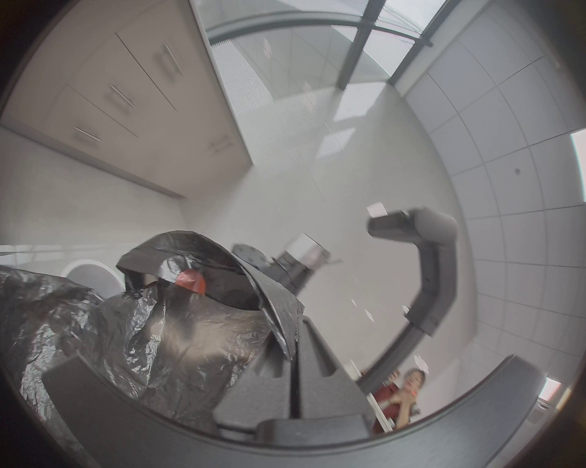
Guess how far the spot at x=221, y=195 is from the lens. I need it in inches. around 49.5 in
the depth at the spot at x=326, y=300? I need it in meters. around 1.294 m
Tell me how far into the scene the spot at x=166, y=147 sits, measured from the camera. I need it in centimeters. around 63.3 cm
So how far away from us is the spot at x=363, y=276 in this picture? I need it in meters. around 1.312 m
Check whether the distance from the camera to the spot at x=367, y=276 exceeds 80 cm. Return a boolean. true
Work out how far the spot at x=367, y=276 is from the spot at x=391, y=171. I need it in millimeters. around 1043 mm
